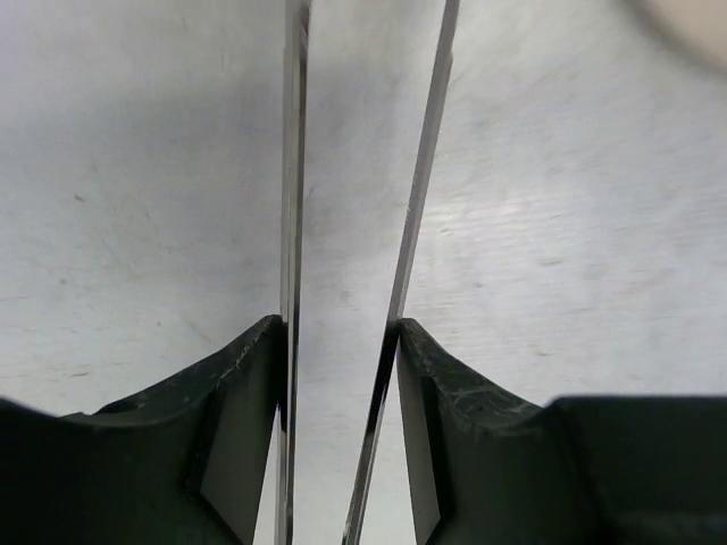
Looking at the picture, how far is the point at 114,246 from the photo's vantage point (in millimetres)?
206

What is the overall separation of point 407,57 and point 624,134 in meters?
0.103

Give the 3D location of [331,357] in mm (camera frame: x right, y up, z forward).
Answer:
(-13, -42, 235)

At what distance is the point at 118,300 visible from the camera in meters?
0.217

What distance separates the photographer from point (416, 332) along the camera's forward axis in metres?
0.124

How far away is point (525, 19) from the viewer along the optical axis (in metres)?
0.177

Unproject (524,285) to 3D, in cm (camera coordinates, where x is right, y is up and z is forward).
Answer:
(8.5, -0.4, 22.4)

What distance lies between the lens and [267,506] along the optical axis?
0.275 m

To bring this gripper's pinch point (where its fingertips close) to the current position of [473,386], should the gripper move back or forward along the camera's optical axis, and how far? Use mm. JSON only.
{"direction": "back", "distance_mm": 63}

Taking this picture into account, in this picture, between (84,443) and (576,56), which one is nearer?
(84,443)

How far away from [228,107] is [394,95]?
0.069m

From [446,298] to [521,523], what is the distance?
7.10 inches

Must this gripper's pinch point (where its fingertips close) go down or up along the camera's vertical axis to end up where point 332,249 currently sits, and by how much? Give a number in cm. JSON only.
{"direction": "up", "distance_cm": 3.0}

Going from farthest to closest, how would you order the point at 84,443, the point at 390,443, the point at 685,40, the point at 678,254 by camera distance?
the point at 390,443
the point at 678,254
the point at 685,40
the point at 84,443

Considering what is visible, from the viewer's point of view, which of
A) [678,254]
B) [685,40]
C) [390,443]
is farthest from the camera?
[390,443]

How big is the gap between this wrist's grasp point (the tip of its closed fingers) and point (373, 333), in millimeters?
83

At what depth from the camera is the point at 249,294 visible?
219mm

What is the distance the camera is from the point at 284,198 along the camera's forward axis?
0.659 ft

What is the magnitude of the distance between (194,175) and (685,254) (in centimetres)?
24.0

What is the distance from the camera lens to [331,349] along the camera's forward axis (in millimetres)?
233

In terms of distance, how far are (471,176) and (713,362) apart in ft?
0.599

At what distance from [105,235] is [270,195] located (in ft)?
0.260

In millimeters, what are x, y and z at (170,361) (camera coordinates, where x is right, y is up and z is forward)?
(-96, -44, 232)

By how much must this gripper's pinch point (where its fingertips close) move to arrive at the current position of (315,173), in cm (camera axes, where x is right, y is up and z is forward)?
(-1.2, 6.3, 4.8)

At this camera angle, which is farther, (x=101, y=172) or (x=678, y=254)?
(x=678, y=254)

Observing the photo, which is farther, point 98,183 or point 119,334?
point 119,334

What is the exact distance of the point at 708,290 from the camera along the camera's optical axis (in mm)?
230
